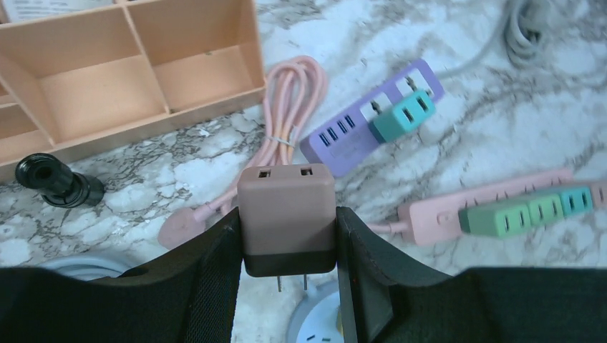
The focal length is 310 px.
Right or left? Which way must the peach organizer at (123,71) be moved for it to appear horizontally centred in the photo?
Right

Which 3D move takes the peach organizer at (123,71) to the brownish-pink plug adapter at (285,192), stated as camera left/right, up/down and forward/back distances? Give it in centimeters.
Right by 13.8 cm / down by 9.0 cm / back by 12.5 cm

Is the brownish-pink plug adapter too wide to grasp if the fingers open to 2 cm?
Yes

